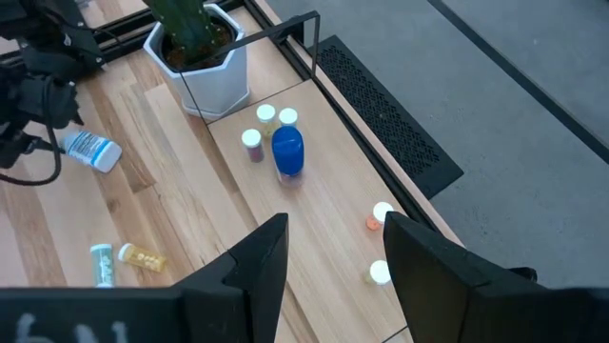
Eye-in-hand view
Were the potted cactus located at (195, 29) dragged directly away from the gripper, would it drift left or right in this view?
left

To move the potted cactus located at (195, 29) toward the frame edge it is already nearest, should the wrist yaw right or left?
right

